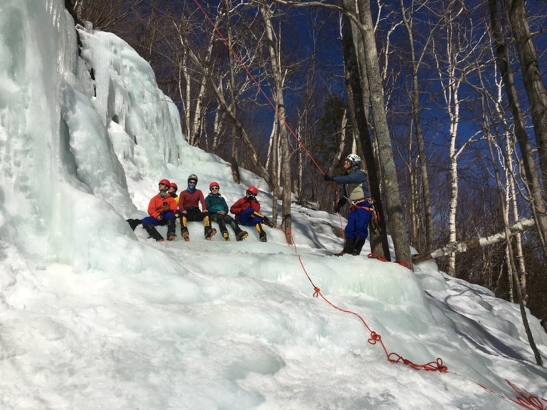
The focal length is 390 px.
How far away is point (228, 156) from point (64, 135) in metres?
19.9

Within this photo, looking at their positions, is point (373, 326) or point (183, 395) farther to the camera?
point (373, 326)

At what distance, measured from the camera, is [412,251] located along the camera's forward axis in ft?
32.9

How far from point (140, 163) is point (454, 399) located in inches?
339

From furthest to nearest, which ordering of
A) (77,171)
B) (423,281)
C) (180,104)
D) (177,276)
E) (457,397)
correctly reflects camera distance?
1. (180,104)
2. (423,281)
3. (77,171)
4. (177,276)
5. (457,397)

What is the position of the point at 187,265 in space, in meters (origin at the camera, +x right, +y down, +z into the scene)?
(-0.81, 0.57, 3.66)

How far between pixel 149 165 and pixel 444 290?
7134mm

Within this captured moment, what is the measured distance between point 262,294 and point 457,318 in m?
3.28

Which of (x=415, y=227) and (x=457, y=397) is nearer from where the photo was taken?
(x=457, y=397)

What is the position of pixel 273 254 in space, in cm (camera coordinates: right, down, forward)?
(0, 60, 470)

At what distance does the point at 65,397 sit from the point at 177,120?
1137 cm

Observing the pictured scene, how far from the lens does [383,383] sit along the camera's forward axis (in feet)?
7.76

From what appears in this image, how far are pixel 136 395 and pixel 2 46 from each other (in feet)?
8.65

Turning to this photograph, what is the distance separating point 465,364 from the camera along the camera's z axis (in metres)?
3.26

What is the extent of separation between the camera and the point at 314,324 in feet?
9.99

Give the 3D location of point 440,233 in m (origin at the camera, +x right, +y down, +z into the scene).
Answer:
(7.48, 1.25, 17.30)

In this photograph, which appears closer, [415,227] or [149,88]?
[149,88]

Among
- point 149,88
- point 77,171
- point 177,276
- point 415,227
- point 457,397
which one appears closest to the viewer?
point 457,397

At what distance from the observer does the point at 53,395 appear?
68.1 inches

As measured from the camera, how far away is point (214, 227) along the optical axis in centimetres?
648

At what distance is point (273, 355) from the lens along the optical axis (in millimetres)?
2557

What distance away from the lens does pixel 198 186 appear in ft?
32.2

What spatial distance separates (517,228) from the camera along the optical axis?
616cm
